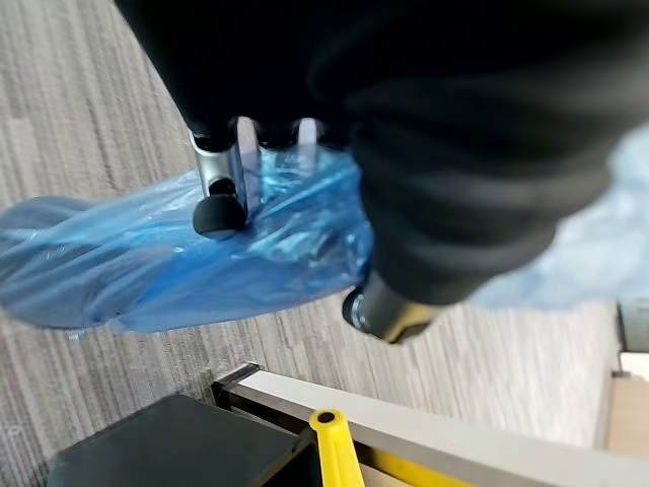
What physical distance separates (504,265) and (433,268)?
14mm

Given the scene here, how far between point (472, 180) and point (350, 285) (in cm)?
7.6

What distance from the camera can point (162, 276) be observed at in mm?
161

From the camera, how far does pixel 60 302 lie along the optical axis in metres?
0.212

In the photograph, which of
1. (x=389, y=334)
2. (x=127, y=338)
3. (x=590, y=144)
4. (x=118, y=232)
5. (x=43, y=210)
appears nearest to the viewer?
(x=590, y=144)

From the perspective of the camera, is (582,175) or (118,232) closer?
(582,175)

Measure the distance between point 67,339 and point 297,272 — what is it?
0.614 m

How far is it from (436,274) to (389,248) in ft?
0.040

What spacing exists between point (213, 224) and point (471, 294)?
0.341ft

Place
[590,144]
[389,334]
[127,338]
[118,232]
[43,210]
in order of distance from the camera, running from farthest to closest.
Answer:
1. [127,338]
2. [43,210]
3. [118,232]
4. [389,334]
5. [590,144]

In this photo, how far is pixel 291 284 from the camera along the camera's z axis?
0.133 m

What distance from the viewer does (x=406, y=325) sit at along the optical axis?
0.338ft

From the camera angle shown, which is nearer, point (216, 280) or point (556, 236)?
point (556, 236)

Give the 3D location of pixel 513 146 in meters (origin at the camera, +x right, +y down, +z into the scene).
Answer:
(0.028, -0.017, 0.048)

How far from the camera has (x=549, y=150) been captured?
0.048 meters

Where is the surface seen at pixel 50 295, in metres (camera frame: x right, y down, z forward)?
(-0.190, 0.023, 0.215)

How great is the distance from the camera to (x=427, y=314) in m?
0.094

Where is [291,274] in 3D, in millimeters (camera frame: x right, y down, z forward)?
(-17, 5, 131)

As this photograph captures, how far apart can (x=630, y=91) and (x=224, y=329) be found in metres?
0.755

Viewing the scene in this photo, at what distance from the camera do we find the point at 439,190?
57 millimetres

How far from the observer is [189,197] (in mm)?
190

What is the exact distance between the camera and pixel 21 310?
231 millimetres
